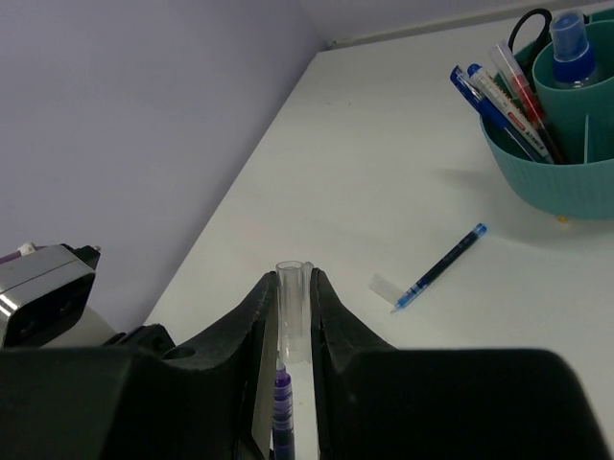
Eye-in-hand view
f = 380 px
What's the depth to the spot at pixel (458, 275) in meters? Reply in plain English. Estimated at 0.354 m.
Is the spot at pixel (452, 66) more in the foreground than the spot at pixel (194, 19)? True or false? True.
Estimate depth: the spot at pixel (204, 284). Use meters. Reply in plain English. Looks like 0.596 m.
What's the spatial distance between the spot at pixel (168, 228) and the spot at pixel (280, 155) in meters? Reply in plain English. Close to 0.237 m.
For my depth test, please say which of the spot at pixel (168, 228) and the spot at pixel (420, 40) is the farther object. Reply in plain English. That would be the spot at pixel (168, 228).
